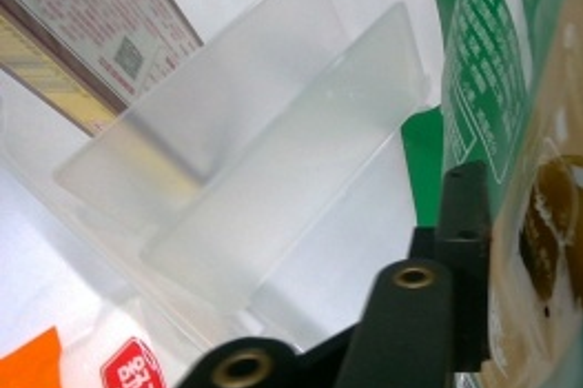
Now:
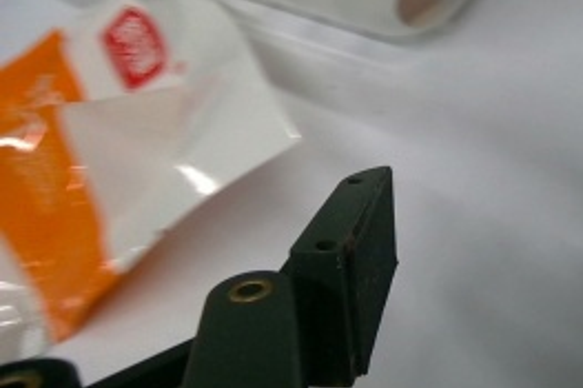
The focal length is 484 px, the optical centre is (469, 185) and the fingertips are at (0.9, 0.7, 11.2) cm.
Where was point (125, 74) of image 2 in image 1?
out of view
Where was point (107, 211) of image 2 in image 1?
out of view
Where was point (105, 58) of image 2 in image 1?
out of view
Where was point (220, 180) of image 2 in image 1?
out of view
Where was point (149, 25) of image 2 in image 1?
[151, 370]
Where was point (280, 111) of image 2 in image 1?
out of view
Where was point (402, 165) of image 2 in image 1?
out of view
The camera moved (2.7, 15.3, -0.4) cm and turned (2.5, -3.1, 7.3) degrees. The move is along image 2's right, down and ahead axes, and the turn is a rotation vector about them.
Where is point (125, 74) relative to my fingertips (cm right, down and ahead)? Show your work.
In image 1: out of view, so can't triangulate
Depth ≈ 17.5 cm
Right of the camera ≈ -12.6 cm
Down from the camera ≈ -4.1 cm
Offset = (right, down, depth) - fingertips = (-12.6, -4.1, 17.5) - (0.9, 0.7, 11.2) = (-13.5, -4.8, 6.3) cm
Between the fingers? no
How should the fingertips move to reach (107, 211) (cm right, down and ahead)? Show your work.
In image 1: out of view, so can't triangulate
Depth ≈ 12.8 cm
Right of the camera = (x - centre x) * depth / focal length = (107 - 469) * 12.8 / 484 = -9.6 cm
Down from the camera = (y - centre y) * depth / focal length = (211 - 185) * 12.8 / 484 = 0.7 cm
Offset = (right, down, depth) - fingertips = (-9.6, 0.7, 12.8) - (0.9, 0.7, 11.2) = (-10.5, 0.0, 1.6) cm
Between the fingers? no
